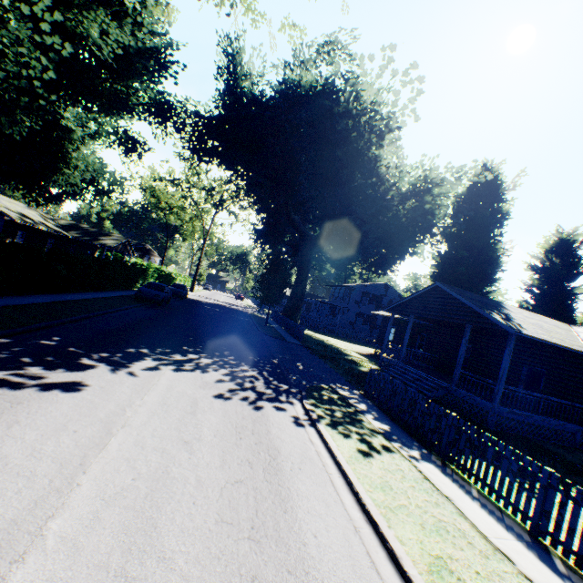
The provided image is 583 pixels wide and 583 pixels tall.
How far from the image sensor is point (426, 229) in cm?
2752

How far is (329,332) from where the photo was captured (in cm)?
4203

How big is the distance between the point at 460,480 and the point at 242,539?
18.9 ft

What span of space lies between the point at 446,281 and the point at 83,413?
2835 centimetres

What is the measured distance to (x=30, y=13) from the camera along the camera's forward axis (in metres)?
13.0

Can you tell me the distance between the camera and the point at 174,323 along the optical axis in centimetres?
1720

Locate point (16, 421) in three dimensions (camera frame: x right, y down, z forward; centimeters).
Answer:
(-449, 212, 476)

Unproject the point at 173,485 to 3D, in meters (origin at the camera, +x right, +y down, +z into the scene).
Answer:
(-1.75, 2.87, 4.32)

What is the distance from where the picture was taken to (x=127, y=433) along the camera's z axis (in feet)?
17.3

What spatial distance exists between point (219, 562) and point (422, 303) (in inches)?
753

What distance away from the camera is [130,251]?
154ft

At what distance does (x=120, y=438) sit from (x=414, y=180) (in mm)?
28918

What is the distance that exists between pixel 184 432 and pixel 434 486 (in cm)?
541

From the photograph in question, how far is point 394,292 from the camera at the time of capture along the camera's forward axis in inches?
1906

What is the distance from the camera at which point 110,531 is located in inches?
131

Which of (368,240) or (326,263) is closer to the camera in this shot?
(368,240)

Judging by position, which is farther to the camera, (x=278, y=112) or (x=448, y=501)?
(x=278, y=112)

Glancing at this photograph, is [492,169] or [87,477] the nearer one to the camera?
[87,477]

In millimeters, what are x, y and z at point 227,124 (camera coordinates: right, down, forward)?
(-6196, -16128, 28125)

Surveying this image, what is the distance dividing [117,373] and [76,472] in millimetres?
4065

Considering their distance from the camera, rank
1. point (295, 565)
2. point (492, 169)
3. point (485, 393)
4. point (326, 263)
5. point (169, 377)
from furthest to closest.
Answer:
point (326, 263) → point (492, 169) → point (485, 393) → point (169, 377) → point (295, 565)

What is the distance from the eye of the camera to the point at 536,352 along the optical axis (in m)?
16.7

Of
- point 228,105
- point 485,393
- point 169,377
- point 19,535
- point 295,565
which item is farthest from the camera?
point 228,105
